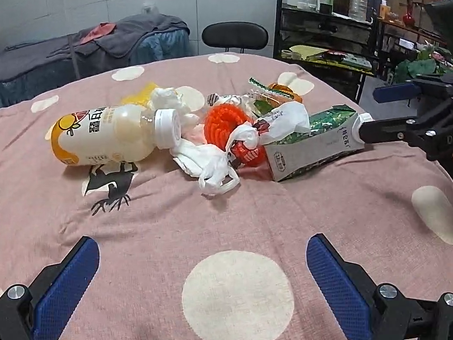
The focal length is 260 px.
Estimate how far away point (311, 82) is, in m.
0.411
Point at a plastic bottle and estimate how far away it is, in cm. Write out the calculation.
Location: (123, 133)
Endpoints: (113, 106), (118, 161)
Size in the image = √((118 - 113)² + (161 - 106)²) = 55 px
Real size ≈ 5.5 cm
Distance from the camera = focal length × real size / size in the image = 260 × 5.5 / 55 = 26.0 cm
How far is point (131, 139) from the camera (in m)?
0.242
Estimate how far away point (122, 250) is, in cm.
18.2
